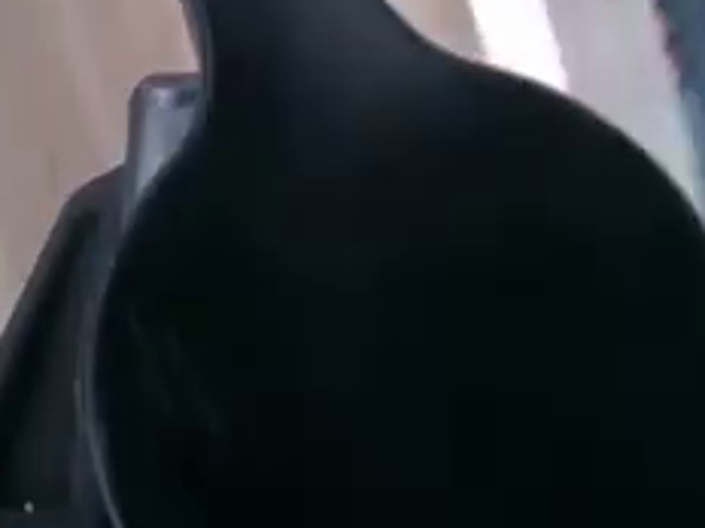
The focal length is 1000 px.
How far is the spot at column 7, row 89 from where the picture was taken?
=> approximately 0.469 metres
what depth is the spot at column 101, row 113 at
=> approximately 0.520 metres
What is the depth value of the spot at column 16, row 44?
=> approximately 0.479 metres
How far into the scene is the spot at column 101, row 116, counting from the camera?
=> approximately 0.519 metres
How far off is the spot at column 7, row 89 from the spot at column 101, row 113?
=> approximately 0.062 metres
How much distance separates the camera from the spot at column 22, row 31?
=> approximately 0.483 metres
